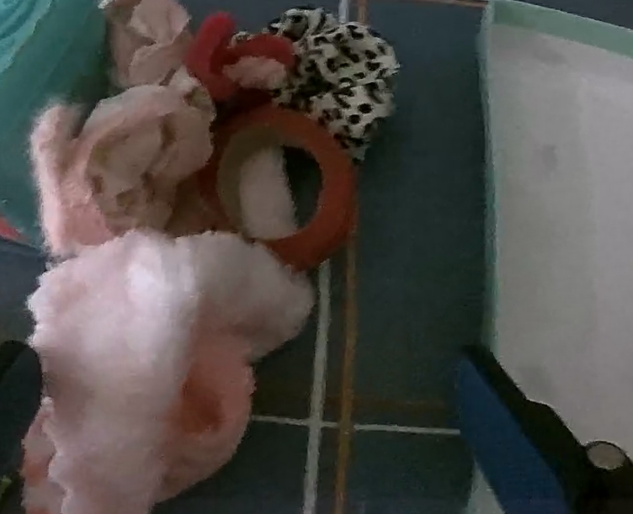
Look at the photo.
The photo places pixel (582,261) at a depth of 0.188 metres.
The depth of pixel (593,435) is 0.161 metres.
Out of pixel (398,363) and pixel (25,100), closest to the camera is pixel (25,100).
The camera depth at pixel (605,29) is 0.206 metres.
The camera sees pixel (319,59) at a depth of 0.183 metres.
